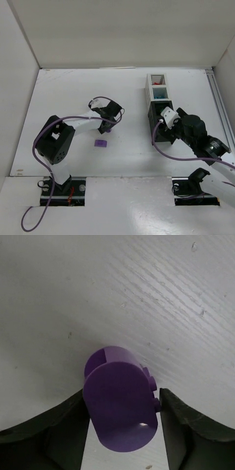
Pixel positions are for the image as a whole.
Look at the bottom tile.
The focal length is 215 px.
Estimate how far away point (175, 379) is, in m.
0.16
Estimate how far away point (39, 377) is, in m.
0.14
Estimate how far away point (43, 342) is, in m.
0.13
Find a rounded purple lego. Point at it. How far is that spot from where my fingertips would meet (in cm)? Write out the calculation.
Where the fingertips would meet: at (124, 392), depth ≈ 14.9 cm
Rounded purple lego: at (120, 404), depth ≈ 11.8 cm
Ahead = object depth - fingertip depth = 11.8 - 14.9 = -3.1 cm
Right of the fingertips ≈ -0.1 cm
Down from the fingertips ≈ 0.3 cm
Total distance = sqrt(ahead^2 + right^2 + down^2) = sqrt((-3.1)^2 + (-0.1)^2 + 0.3^2) = 3.1 cm
